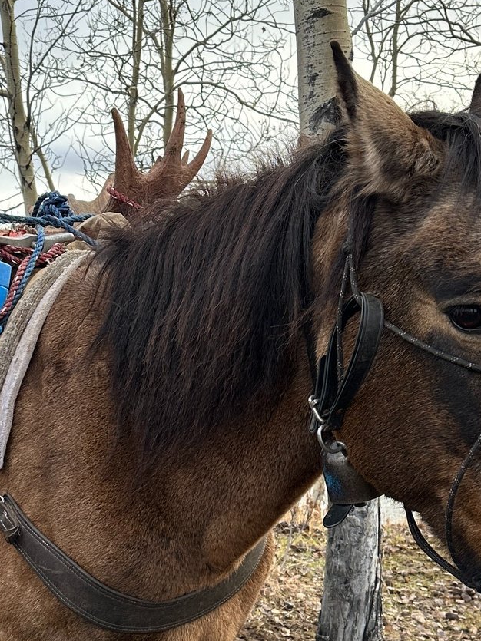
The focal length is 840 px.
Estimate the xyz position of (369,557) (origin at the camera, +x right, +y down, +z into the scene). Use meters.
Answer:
(0.53, 0.98, 3.38)

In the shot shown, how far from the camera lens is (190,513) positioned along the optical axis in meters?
1.89

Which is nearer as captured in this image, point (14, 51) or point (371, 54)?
point (14, 51)

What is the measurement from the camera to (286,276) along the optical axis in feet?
5.79

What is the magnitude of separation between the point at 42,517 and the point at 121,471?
0.24 metres

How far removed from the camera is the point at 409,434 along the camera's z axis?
5.04 ft

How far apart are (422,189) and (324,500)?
6.87 m

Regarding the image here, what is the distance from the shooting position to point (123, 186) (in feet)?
9.78

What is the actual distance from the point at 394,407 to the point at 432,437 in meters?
0.09

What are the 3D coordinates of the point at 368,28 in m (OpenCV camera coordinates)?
(1.64, -3.71, 11.97)

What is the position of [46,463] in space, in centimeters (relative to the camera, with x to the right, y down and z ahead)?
(-48, 36, 203)

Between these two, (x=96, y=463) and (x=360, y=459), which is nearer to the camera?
(x=360, y=459)

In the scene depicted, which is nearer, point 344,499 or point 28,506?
point 344,499

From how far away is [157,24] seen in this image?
10.3 metres

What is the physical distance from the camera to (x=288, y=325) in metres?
1.75

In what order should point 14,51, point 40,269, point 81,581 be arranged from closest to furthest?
point 81,581 < point 40,269 < point 14,51

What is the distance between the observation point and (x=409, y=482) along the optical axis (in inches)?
61.2

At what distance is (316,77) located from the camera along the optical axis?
3392 millimetres

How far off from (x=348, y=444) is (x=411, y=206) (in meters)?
0.45

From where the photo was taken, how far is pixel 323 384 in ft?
5.30

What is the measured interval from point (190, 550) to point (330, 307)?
67 cm

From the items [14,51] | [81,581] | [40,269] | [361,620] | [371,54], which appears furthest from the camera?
[371,54]

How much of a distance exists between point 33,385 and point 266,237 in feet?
2.54
